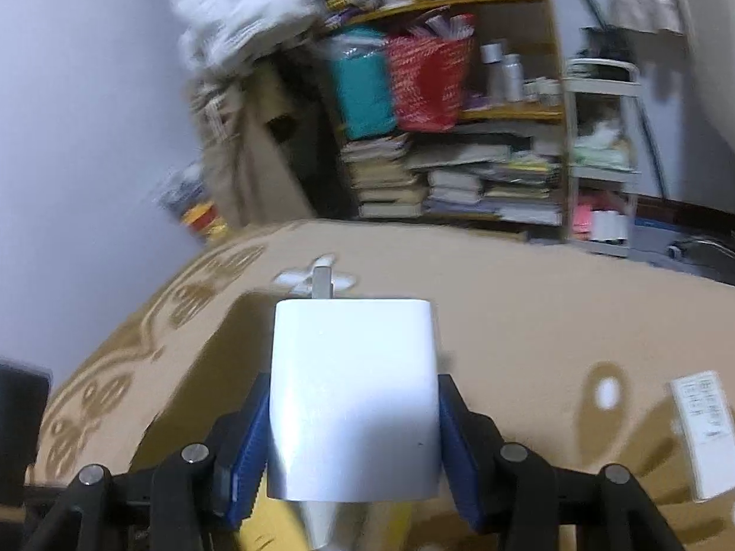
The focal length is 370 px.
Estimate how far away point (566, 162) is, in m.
0.804
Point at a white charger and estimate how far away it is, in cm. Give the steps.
Pixel: (352, 388)
Edges: (270, 383), (437, 387)
Size in the image = sqrt((437 - 270)^2 + (387 - 383)^2) = 167 px
Real size ≈ 4.7 cm
Distance from the camera = focal length * real size / size in the image = 370 * 4.7 / 167 = 10.4 cm
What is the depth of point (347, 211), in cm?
129.4
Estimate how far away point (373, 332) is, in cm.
10.5
